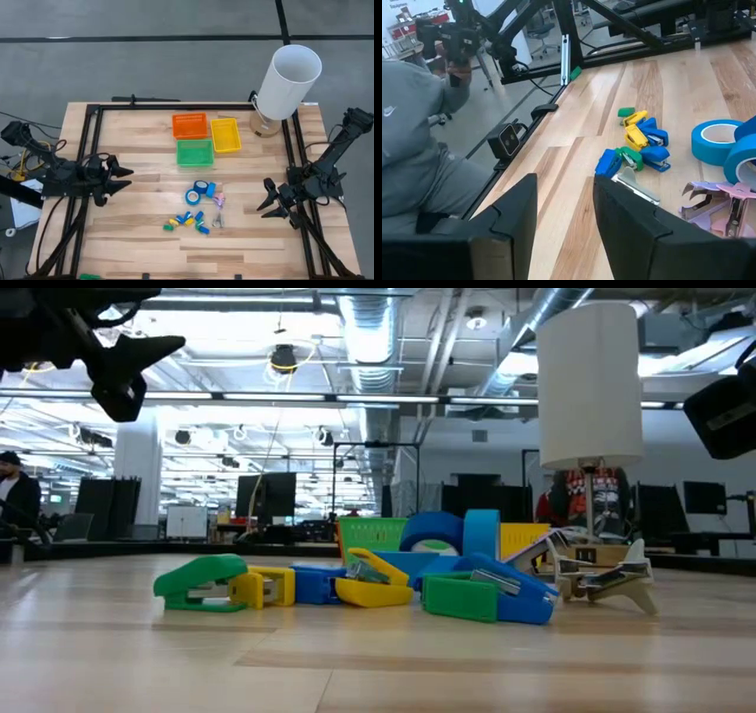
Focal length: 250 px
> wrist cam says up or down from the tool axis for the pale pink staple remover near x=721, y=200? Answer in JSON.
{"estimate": "down"}
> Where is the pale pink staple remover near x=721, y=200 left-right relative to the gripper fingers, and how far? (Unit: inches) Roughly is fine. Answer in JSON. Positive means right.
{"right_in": 6}
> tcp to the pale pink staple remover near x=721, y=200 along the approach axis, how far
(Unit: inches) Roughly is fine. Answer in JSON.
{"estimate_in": 4}
